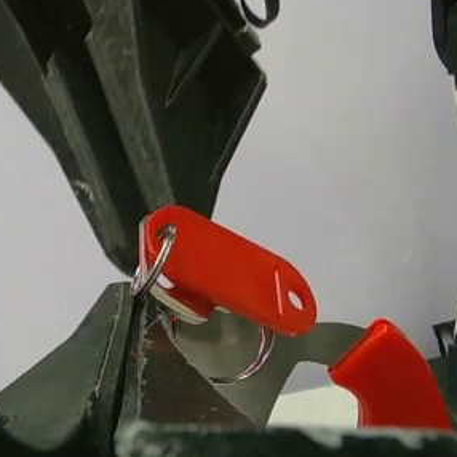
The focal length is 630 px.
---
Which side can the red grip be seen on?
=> Right
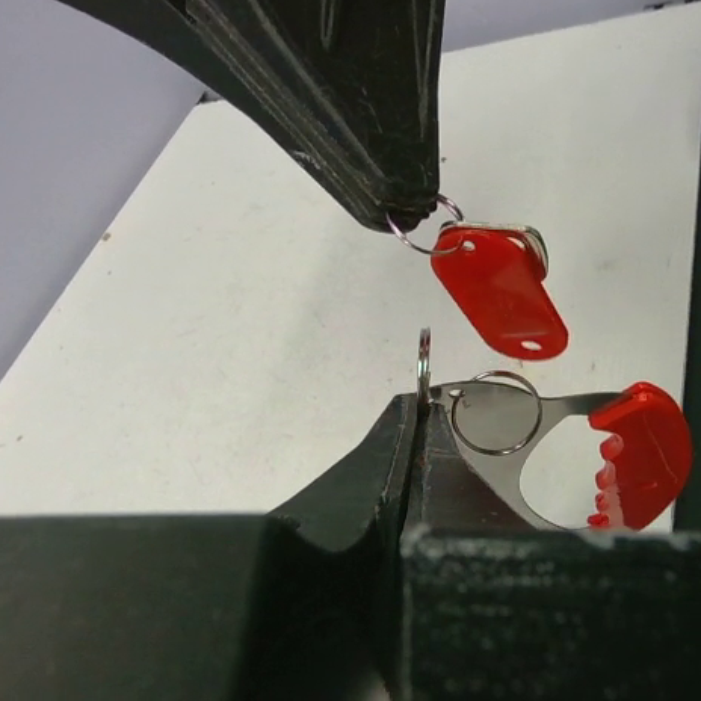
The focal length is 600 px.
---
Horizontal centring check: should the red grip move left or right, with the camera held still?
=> Left
